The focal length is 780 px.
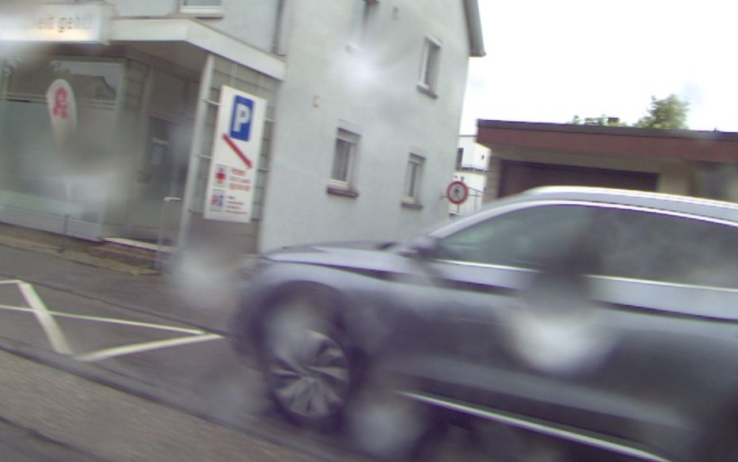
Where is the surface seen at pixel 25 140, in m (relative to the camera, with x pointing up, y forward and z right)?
(1.49, 12.99, -5.89)

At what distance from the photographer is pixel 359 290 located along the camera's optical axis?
4782 millimetres

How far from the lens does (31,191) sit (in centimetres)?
1267

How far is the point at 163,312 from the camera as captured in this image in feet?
26.4

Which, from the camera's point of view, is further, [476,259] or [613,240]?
[476,259]

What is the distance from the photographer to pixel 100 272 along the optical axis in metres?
10.2

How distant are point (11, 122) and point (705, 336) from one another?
1217cm

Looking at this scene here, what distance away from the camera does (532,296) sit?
4.33 metres

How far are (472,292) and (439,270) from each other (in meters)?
0.25

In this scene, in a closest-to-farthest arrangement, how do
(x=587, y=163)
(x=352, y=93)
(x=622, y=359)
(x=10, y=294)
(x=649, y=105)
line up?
(x=622, y=359) < (x=10, y=294) < (x=587, y=163) < (x=352, y=93) < (x=649, y=105)

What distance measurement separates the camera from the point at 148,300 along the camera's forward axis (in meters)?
8.57

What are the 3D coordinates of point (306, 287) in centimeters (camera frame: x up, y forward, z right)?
(-34, 492, -40)

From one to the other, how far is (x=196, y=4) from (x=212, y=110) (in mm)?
5480

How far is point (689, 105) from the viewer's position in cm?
1736

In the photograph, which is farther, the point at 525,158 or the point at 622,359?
the point at 525,158

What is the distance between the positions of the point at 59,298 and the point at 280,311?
4.04m

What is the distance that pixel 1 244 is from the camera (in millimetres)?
11701

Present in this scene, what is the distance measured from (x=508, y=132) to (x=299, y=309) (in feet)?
26.1

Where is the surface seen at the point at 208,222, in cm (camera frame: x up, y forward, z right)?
(13, 1214, -252)

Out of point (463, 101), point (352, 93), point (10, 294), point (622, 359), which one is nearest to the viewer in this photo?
point (622, 359)

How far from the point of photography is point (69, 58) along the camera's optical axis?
13.3 meters

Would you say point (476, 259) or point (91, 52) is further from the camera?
point (91, 52)

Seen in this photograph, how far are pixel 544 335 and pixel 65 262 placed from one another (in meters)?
8.27
